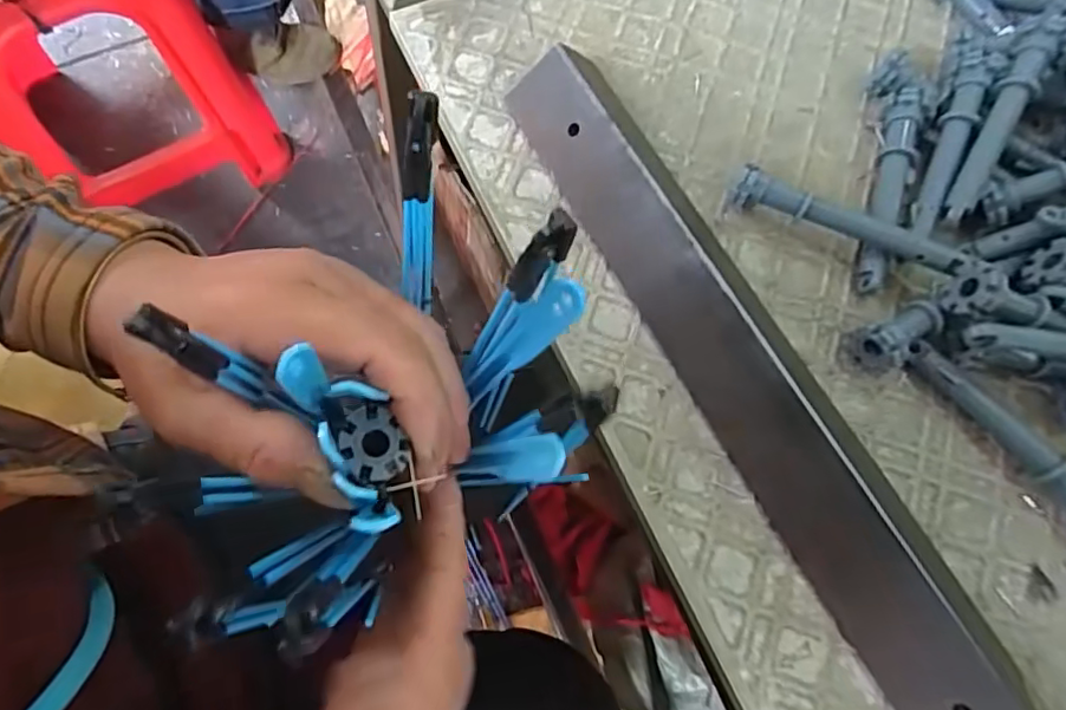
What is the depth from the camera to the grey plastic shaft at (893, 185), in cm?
29.2
